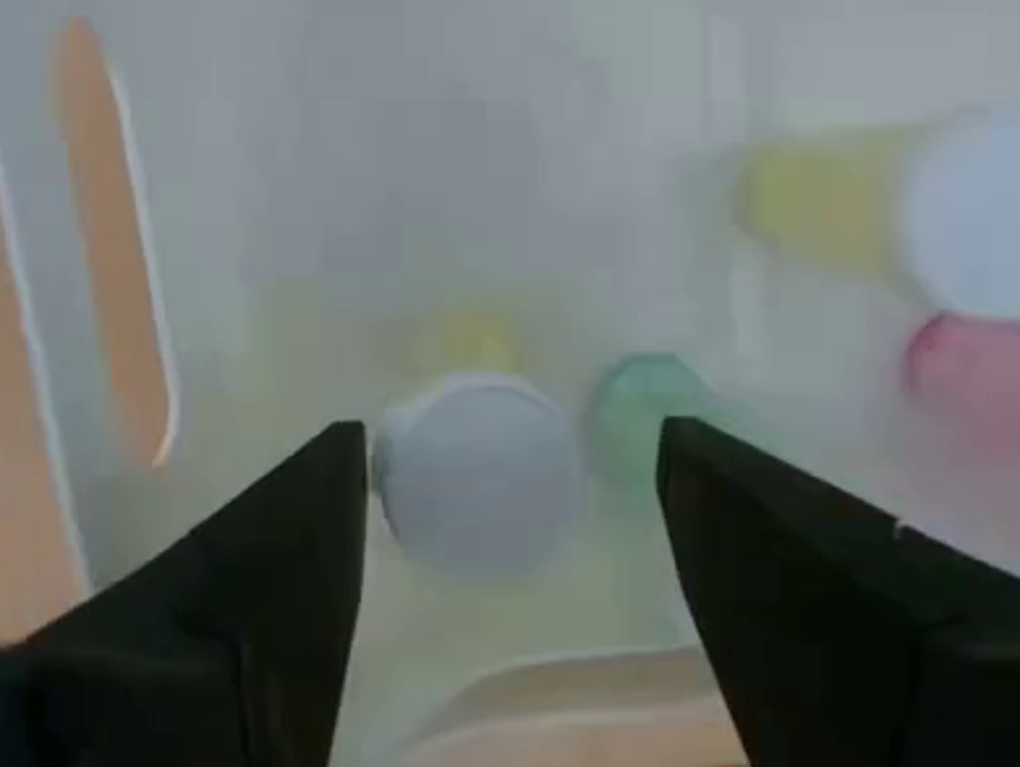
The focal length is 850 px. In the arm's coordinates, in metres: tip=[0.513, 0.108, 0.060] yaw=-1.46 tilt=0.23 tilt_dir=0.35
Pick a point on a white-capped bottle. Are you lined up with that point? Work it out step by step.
White-capped bottle: pixel (477, 472)
Where the gripper would land: (525, 465)
Error right in the picture ≈ -0.007 m
Error up in the picture ≈ 0.002 m
Picture right, in the arm's axes = (cos(yaw), sin(yaw)) = (cos(-1.46), sin(-1.46)) = (0.111, -0.994)
Picture up, in the arm's axes = (-sin(yaw), cos(yaw)) = (0.994, 0.111)
Move = error right · picture right + error up · picture up = -0.007 · (0.111, -0.994) + 0.002 · (0.994, 0.111) = (0.001, 0.007) m
New position = tip + move = (0.513, 0.108) + (0.001, 0.007) = (0.514, 0.115) m
Length of the move = √(0.001² + 0.007²) = 0.007 m
Lined up (within 0.02 m)? 0.007 < 0.02, so yes
